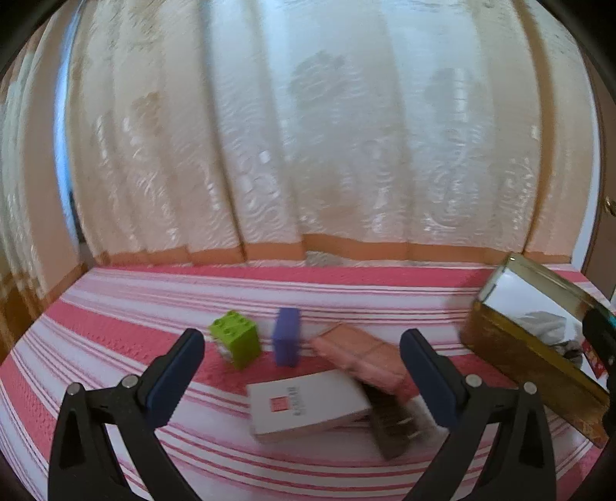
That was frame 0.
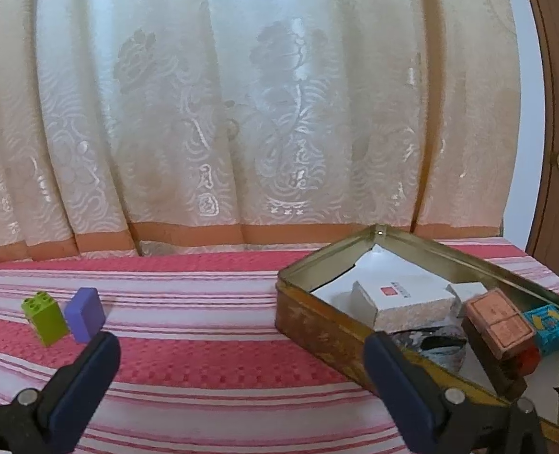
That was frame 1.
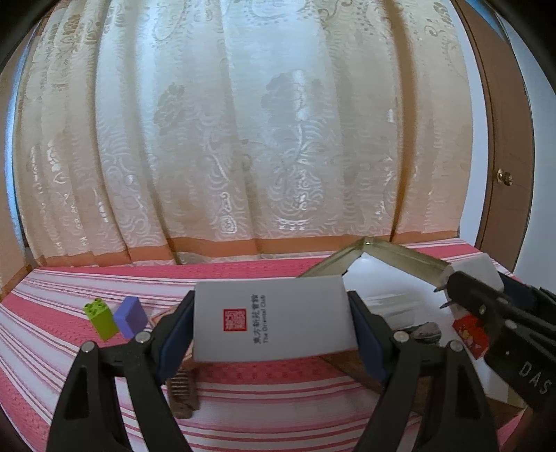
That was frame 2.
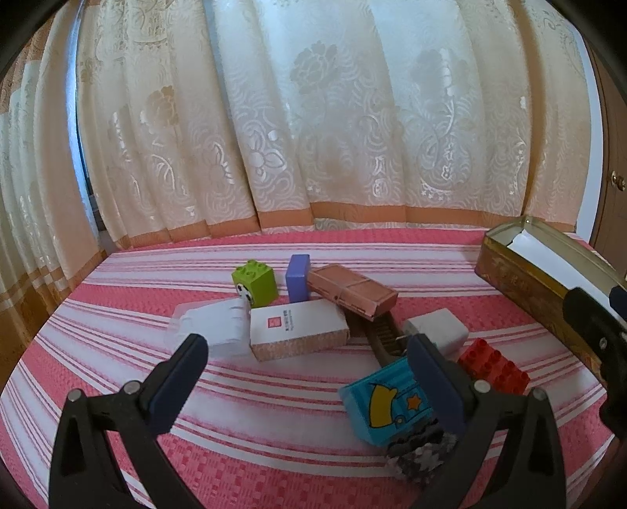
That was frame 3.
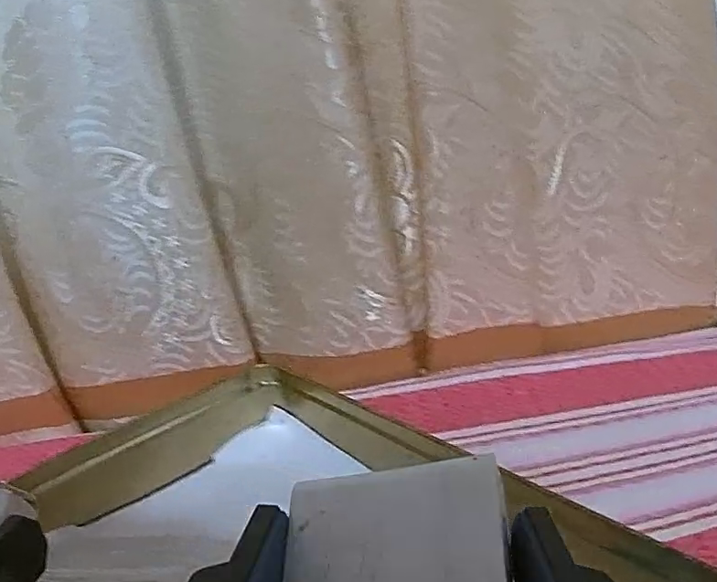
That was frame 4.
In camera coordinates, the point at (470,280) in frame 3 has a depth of 0.242 m.
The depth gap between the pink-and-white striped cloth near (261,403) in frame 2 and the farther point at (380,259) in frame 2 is 0.174 m.
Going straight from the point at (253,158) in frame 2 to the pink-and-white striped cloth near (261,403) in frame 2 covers 0.314 m.
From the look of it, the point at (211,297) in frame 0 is 0.291 m from the camera.
